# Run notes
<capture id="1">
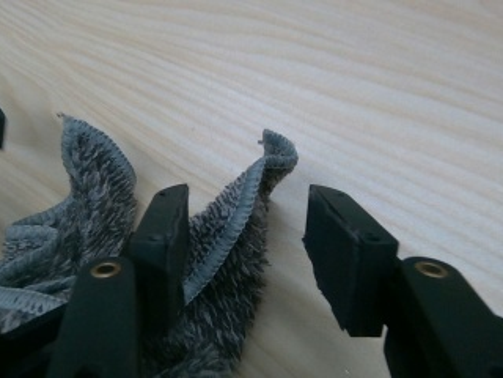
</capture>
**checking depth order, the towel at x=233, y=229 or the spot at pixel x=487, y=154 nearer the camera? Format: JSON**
{"result": "towel at x=233, y=229"}

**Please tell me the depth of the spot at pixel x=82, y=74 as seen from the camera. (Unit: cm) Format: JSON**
{"result_cm": 19.4}

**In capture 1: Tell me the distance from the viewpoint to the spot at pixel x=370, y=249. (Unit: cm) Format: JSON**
{"result_cm": 7.3}

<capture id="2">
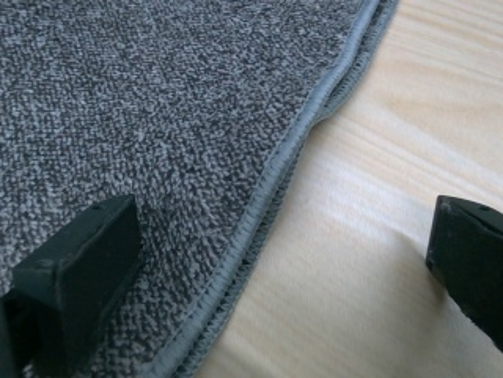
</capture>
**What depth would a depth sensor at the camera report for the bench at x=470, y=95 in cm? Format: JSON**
{"result_cm": 12.8}

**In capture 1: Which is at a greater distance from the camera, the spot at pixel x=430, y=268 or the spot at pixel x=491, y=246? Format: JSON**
{"result": "spot at pixel x=491, y=246"}

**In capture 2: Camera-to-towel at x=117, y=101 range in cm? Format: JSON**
{"result_cm": 10.6}

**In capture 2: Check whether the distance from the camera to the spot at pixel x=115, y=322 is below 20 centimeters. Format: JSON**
{"result": true}

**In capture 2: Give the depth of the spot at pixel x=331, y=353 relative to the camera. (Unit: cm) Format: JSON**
{"result_cm": 8.9}

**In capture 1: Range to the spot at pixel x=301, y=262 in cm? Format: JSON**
{"result_cm": 14.0}

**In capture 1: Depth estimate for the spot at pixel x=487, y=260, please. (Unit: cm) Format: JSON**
{"result_cm": 13.6}

